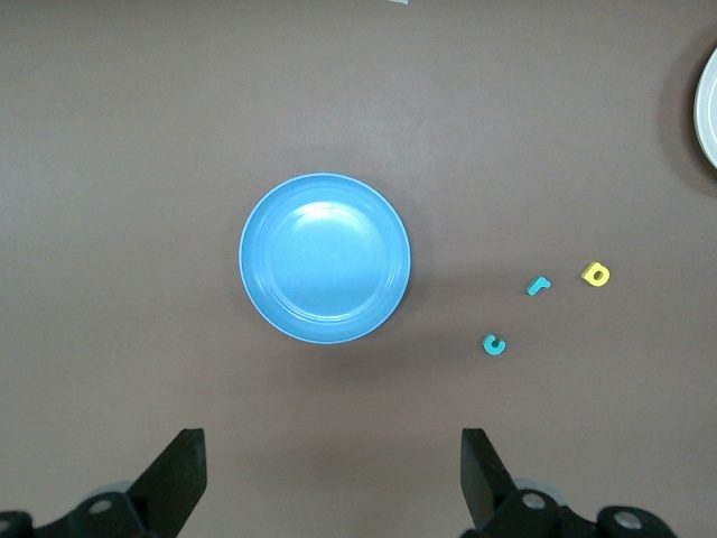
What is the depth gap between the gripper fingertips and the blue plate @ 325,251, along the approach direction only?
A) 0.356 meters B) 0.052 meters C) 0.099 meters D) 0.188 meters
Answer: A) 0.356 meters
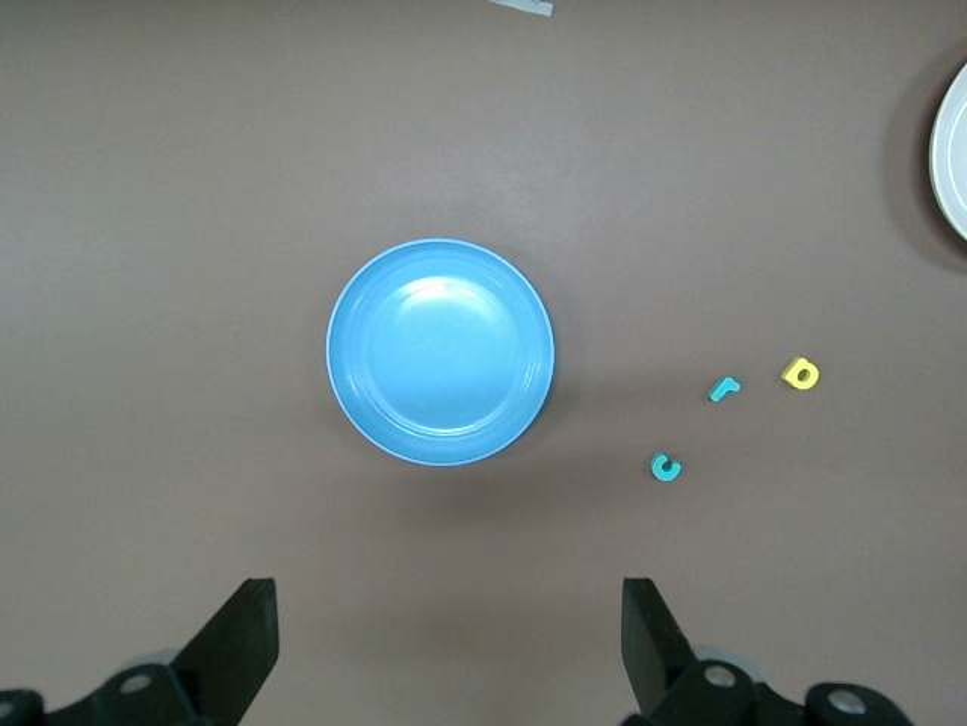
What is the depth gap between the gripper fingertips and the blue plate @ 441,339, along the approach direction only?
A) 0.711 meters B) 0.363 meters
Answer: B) 0.363 meters
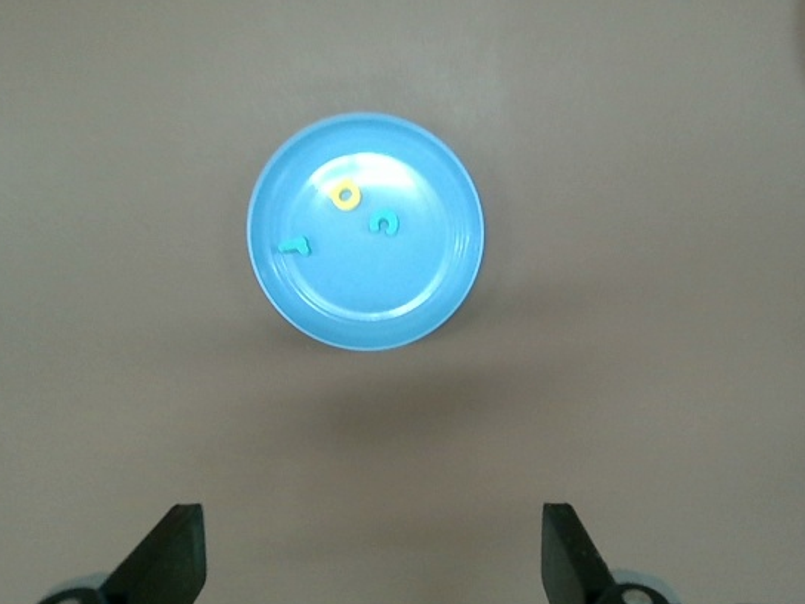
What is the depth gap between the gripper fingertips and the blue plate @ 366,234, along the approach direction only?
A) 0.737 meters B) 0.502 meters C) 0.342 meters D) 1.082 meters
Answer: C) 0.342 meters
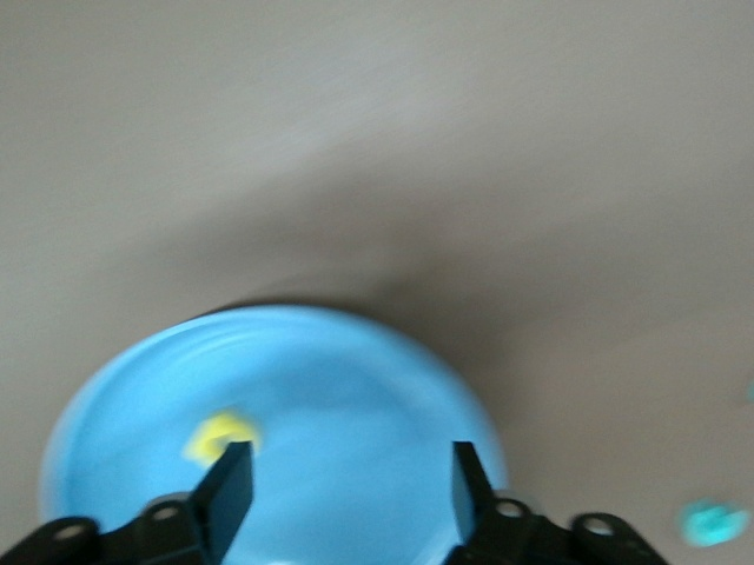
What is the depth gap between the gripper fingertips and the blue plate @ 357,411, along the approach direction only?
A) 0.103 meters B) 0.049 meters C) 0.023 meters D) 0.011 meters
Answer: B) 0.049 meters
